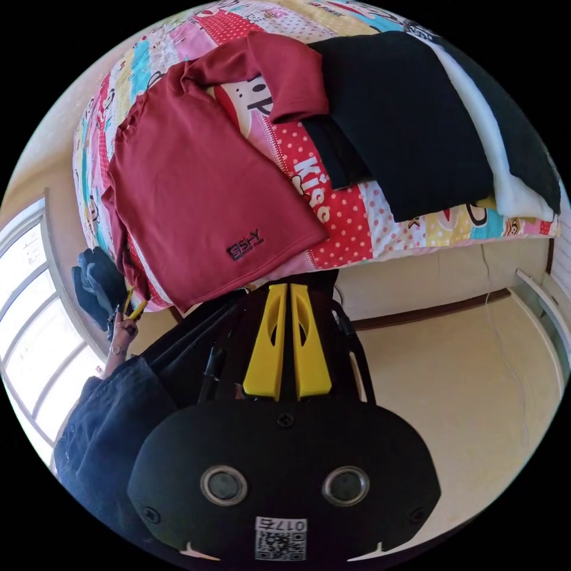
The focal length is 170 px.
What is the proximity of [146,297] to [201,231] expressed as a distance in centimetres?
34.3

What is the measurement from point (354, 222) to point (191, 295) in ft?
1.169

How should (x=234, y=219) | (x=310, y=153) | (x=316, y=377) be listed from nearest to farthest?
(x=316, y=377)
(x=310, y=153)
(x=234, y=219)

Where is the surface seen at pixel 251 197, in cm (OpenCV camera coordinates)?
(-4.8, -13.5, 21.0)

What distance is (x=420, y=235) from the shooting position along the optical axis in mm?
183

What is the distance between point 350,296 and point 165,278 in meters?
0.810

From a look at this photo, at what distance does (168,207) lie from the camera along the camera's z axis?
25.7cm

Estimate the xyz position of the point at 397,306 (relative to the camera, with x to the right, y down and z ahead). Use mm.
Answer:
(611, 74, 781)

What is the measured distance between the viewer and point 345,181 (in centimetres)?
16.6

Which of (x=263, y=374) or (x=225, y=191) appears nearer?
(x=263, y=374)

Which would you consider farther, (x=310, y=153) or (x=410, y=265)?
(x=410, y=265)

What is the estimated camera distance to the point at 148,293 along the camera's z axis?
0.415 m

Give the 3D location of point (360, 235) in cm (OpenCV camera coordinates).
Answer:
(10.3, -7.8, 20.4)

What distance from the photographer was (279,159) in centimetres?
18.2

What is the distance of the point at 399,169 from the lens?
0.384 ft

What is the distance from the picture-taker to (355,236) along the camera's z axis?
0.206 meters

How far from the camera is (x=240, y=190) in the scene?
21.0cm

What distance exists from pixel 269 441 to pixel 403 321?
977 millimetres

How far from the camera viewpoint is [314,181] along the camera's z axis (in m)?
0.186

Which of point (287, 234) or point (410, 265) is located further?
point (410, 265)

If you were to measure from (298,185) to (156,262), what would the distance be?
14.39 inches

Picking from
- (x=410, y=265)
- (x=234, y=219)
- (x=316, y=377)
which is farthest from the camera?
(x=410, y=265)

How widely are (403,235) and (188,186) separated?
35.7cm
